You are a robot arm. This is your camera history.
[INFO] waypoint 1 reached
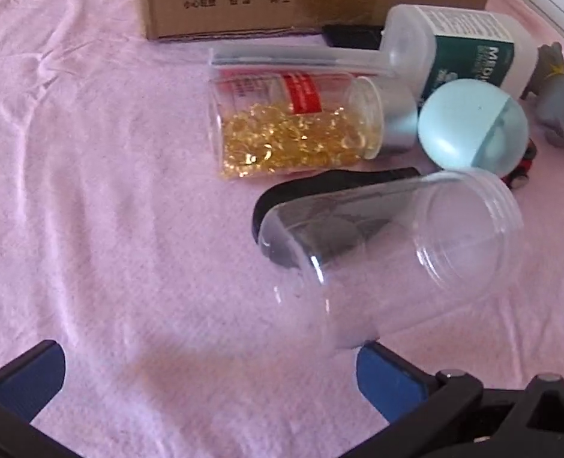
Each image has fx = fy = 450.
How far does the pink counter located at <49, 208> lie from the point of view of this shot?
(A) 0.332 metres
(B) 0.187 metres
B
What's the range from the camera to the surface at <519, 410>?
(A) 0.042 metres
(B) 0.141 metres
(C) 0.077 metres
C
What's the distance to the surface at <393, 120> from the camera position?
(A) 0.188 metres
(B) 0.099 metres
A
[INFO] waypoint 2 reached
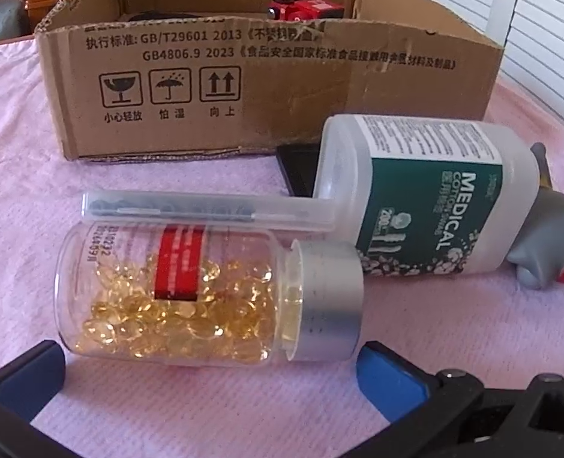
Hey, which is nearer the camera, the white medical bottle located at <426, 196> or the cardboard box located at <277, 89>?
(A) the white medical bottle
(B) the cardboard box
A
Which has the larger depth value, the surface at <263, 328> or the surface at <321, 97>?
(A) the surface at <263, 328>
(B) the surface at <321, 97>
B
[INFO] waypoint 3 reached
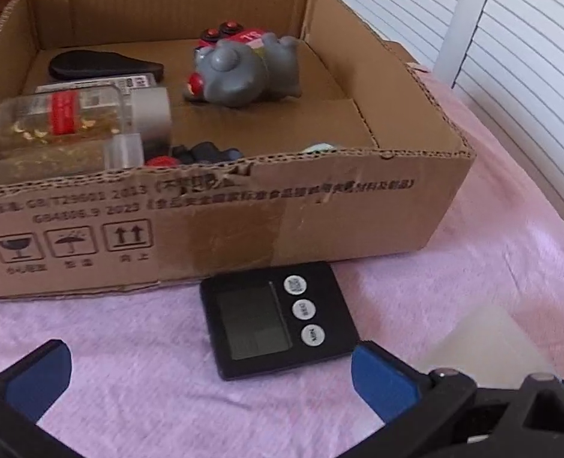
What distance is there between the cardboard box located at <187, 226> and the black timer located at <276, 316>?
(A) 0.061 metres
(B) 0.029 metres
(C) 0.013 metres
A
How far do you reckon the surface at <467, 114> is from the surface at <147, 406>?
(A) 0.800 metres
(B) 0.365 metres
B
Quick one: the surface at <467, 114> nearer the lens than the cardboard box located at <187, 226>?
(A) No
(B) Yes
A
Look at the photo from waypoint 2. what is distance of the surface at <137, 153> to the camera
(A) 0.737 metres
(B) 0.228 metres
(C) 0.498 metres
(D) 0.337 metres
B
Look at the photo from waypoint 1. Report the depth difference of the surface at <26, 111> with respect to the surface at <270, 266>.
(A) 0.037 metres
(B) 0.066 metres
A
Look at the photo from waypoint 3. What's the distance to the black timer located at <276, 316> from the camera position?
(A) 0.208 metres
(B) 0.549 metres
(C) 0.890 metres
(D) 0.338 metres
A
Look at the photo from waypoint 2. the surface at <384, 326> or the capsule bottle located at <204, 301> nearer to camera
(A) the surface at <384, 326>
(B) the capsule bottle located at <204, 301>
B
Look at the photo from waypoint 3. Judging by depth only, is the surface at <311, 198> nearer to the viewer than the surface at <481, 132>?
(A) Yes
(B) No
A
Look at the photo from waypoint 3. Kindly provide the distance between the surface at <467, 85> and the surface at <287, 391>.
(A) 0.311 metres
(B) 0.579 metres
B
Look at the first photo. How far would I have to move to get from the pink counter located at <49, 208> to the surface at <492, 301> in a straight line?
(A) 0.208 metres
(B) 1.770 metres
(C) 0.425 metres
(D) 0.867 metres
A
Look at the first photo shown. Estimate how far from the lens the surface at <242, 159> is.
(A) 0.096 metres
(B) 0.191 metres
B
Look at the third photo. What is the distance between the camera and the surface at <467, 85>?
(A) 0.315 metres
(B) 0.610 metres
B
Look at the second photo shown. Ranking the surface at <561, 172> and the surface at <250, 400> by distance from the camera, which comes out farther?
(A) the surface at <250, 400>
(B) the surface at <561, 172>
B
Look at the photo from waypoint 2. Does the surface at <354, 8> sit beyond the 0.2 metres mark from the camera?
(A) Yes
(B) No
A
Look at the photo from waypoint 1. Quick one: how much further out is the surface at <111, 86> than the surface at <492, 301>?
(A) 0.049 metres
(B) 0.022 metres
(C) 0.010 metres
A
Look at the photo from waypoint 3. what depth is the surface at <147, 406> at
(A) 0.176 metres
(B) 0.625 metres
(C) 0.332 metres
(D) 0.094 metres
A
